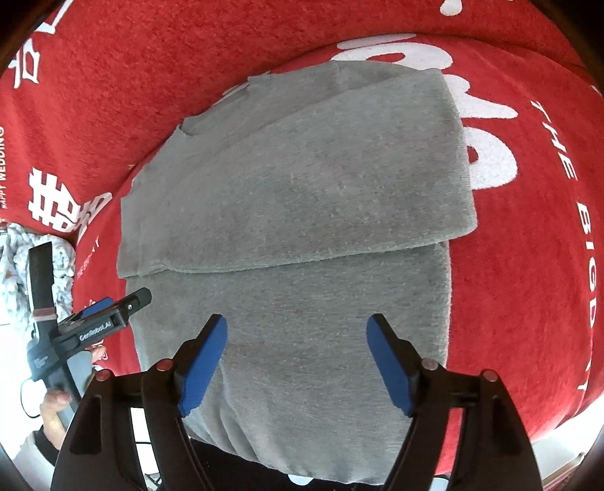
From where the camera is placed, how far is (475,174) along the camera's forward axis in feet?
0.429

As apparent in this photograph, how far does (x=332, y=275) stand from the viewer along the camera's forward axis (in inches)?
6.45

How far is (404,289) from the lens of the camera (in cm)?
14.1

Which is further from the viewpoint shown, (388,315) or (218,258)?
(218,258)

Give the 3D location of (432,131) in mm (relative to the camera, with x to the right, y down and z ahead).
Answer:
(102, -89, 133)

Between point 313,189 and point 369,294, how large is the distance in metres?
0.086

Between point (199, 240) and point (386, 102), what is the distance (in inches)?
8.45

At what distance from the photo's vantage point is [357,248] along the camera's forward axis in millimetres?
152

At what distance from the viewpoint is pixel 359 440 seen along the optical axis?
142mm

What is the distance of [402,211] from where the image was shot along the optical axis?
0.141 m

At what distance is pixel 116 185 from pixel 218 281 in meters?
0.376

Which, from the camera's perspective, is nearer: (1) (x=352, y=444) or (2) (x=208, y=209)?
(1) (x=352, y=444)

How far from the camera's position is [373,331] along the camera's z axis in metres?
0.103

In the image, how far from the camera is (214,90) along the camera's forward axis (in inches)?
9.49

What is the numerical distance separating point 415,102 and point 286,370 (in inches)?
9.53

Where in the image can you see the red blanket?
(528, 226)

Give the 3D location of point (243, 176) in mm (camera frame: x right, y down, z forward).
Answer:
(-48, -68, 202)
